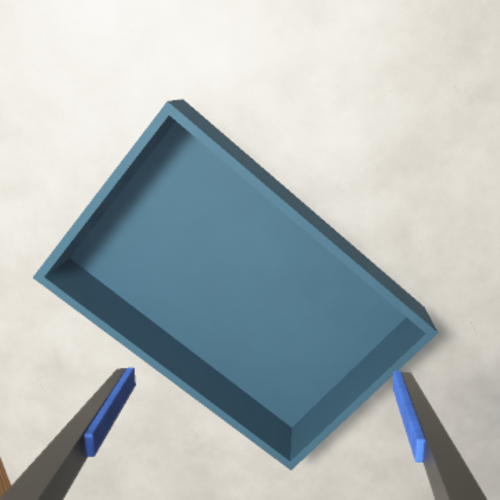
Operator: Along the approach vector, what's the offset from the TCP to the bin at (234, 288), in millimetres? No need to be exact. Digits only.
Robot: 306
Operator: Where does the bin sit, left or right, with respect to the gripper?
Robot: left
Operator: What direction, left or right, puts the gripper in line with the spot at (78, 342)?
Robot: left
Operator: How far is the spot at (242, 239) from where the picture was taken, in millimetres? No need to be exact. Digits only.
Robot: 450
Operator: With 400 millimeters more along my pointing direction, would I still be short of the spot at (78, 342)?
Robot: no
Operator: Identify whether the spot at (242, 239) is left or right of the gripper in the image.
Robot: left
